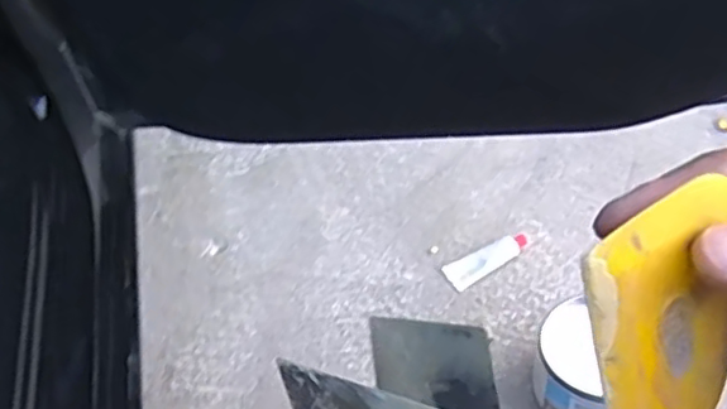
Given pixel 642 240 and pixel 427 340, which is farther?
pixel 427 340

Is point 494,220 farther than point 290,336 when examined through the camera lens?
Yes

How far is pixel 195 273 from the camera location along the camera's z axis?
1083mm

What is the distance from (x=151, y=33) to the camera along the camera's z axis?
50.6 centimetres

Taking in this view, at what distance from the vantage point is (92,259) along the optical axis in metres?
0.667

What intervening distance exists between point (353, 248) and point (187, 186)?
1.034 feet

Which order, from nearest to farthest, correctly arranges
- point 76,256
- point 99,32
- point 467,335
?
point 467,335 → point 99,32 → point 76,256

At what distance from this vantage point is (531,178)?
1.155 meters

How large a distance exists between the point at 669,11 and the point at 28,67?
554 millimetres

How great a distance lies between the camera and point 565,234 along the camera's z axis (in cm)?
107.1

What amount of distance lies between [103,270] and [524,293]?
56.5 centimetres

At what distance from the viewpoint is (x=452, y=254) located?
1.061m

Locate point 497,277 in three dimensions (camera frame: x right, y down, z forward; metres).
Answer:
(0.188, 0.102, 1.029)

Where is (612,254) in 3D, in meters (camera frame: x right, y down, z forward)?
(0.073, 0.015, 0.215)

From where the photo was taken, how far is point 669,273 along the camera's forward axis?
9.03 inches

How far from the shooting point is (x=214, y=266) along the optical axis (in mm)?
1086

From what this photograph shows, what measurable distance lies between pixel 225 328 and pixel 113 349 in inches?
15.32

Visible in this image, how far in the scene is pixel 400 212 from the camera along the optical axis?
44.40 inches

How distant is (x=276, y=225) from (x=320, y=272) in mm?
123

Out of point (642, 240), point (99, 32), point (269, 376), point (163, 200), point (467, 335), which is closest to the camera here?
point (642, 240)

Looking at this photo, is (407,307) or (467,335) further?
(407,307)

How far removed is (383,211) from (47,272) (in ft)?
1.963

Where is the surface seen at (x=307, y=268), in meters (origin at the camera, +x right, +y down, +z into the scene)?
(-0.081, 0.093, 1.068)
